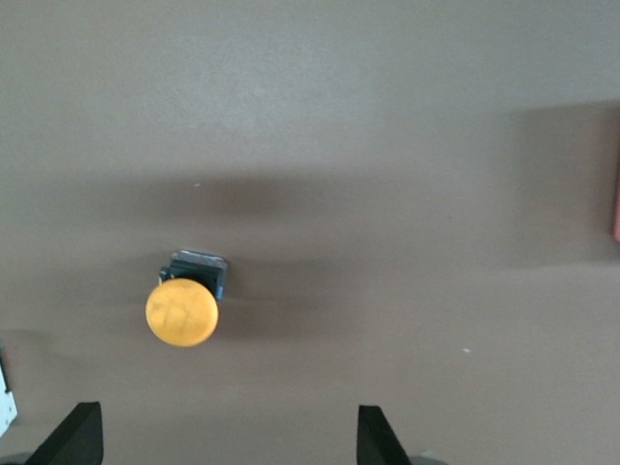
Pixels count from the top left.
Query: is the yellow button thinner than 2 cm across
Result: no
